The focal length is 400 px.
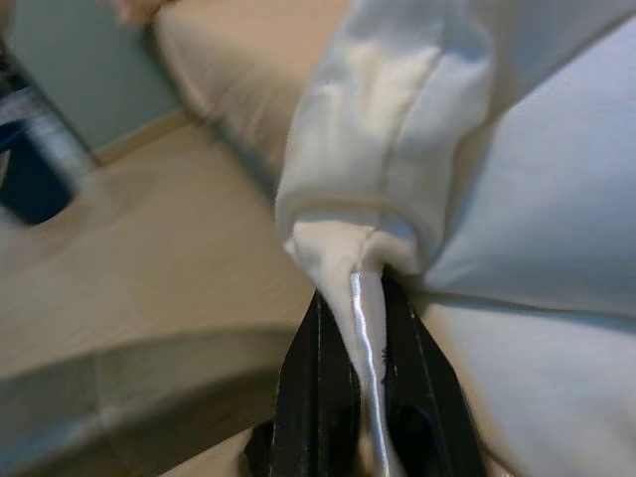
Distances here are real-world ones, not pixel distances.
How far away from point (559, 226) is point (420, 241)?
0.086 ft

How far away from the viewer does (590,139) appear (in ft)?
0.218

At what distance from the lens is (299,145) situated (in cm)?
9.5

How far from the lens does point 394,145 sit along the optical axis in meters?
0.078

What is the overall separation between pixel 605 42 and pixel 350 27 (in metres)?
0.048

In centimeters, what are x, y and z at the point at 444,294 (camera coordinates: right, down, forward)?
(2.8, 1.4, 9.0)

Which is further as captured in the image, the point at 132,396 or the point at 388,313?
the point at 132,396

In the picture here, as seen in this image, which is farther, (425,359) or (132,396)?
(132,396)

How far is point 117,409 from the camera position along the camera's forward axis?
26.7 centimetres

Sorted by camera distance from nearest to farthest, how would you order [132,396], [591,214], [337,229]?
1. [591,214]
2. [337,229]
3. [132,396]

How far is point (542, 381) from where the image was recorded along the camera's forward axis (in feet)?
0.245

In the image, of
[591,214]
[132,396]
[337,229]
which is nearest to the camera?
[591,214]

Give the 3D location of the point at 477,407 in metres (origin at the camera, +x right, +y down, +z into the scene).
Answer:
(0.032, 0.035, 0.081)

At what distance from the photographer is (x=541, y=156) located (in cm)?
7.1

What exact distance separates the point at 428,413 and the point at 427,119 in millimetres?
52

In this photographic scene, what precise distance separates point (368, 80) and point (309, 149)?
0.064ft

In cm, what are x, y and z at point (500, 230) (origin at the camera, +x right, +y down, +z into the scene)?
(3.5, -0.1, 7.7)

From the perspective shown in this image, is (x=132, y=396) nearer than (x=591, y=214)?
No

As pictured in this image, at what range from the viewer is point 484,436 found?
80mm

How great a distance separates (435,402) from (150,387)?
11.01 inches

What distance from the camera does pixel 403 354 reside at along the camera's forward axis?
7.3cm

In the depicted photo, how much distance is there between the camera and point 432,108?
0.075m
